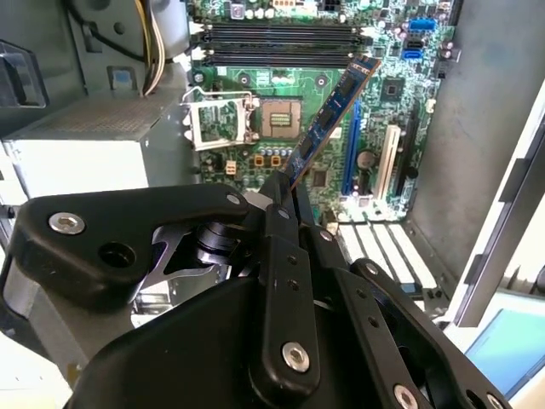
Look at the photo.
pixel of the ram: x=336, y=115
